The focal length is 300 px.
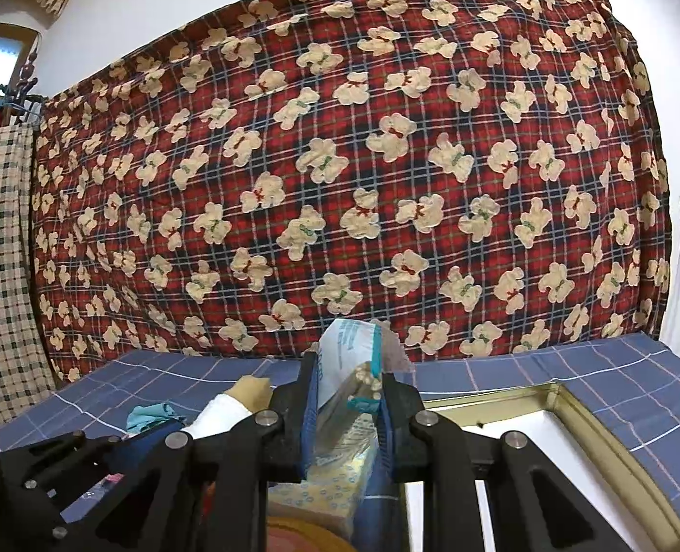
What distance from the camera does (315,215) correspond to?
43.8cm

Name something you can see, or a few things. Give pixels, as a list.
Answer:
- gold-rimmed tray [606,439]

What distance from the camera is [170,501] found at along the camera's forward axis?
0.04 metres

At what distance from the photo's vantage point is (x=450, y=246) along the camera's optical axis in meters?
0.43

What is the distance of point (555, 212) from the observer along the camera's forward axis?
0.40m

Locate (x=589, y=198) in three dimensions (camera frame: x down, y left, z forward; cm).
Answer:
(-14.0, -43.6, 37.3)

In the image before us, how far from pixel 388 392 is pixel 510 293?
44.2 centimetres

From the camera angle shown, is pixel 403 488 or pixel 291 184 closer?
pixel 403 488

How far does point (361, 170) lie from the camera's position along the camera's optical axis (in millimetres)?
416

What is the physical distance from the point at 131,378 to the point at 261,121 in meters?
0.52

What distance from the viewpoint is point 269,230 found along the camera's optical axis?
44.9 cm

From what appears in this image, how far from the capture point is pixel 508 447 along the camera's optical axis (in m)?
0.06

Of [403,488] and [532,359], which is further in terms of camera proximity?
[532,359]

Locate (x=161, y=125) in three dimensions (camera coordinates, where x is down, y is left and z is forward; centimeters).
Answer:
(-31.0, 36.5, 47.2)

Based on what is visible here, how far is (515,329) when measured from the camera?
44.8cm

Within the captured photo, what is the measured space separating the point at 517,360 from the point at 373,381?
451mm

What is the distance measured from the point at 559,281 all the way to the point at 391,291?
0.30 m

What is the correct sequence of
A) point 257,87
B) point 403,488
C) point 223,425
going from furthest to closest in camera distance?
point 257,87 → point 403,488 → point 223,425
